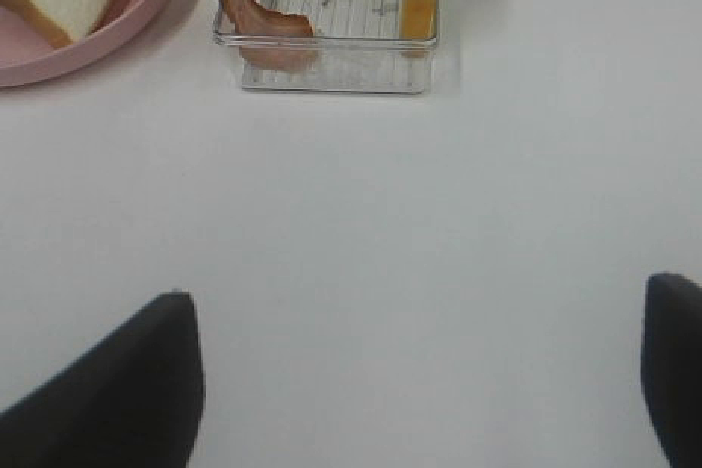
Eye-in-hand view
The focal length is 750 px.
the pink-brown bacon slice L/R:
Left.
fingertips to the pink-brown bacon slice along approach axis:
34.7 cm.
